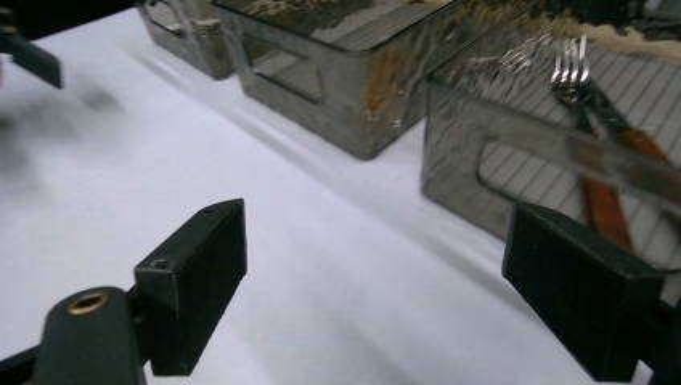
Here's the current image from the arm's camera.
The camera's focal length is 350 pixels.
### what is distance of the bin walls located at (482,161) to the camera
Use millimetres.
166 millimetres.

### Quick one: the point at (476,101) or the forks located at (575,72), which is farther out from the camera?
The forks located at (575,72).

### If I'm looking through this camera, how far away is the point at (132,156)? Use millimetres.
265 millimetres.

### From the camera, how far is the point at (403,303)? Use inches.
6.5 inches.

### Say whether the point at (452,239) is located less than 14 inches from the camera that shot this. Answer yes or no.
Yes.

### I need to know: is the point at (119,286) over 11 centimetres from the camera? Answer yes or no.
Yes.

